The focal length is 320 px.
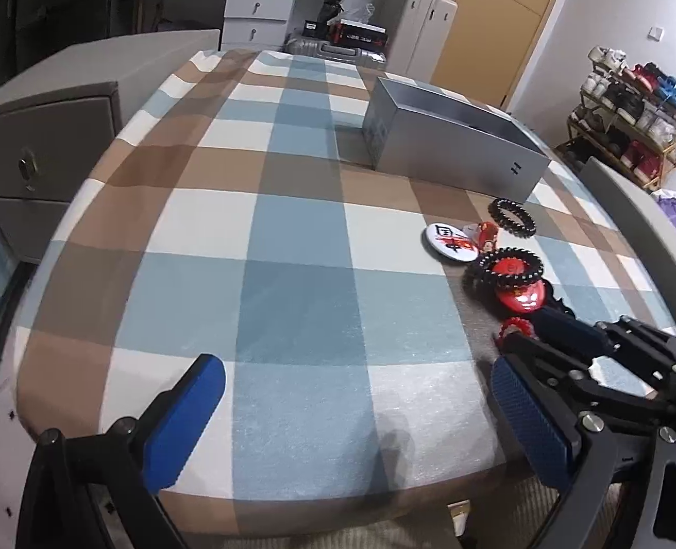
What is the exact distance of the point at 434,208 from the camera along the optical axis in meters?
0.255

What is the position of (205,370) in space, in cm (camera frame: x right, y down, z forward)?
(-4.5, 3.2, 9.7)

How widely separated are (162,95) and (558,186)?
1.879 ft

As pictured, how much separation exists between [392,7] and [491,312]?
1.872m

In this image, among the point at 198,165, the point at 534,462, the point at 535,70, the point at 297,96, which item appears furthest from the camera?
the point at 535,70

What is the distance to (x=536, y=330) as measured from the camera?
17.4 centimetres

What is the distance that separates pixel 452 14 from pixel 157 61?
5.271ft

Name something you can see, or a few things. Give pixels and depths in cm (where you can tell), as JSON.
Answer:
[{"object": "checked table", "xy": [306, 289], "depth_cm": 17.5}, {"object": "grey drawer cabinet", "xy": [49, 134]}, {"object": "grey bench", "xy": [636, 217]}]

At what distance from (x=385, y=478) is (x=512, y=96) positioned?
2.763 m

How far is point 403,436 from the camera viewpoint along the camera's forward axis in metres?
0.130

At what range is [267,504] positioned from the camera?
0.099m

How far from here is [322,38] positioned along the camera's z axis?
1206 millimetres

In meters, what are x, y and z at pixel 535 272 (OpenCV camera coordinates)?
(0.134, -0.001, 0.186)

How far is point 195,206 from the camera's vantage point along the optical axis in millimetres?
196

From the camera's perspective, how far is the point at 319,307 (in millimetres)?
169

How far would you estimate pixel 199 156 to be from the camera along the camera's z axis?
23.5cm

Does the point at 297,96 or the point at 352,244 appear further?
the point at 297,96

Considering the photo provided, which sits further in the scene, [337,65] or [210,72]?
[337,65]
